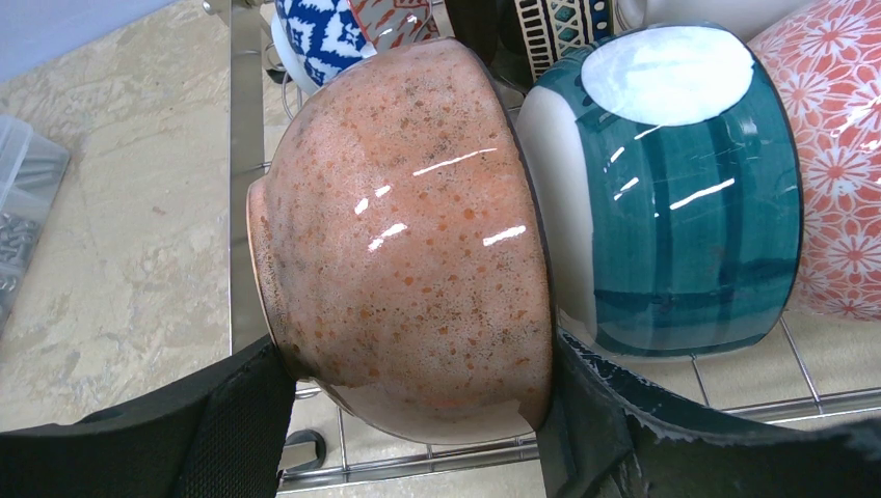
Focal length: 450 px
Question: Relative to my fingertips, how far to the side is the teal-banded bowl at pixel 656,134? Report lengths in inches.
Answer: right by 2.3

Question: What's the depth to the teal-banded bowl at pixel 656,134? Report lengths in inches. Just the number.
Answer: 4.3

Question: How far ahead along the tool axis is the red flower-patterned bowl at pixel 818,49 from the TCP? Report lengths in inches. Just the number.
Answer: 1.6

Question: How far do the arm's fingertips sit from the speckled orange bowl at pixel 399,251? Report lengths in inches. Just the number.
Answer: 2.4

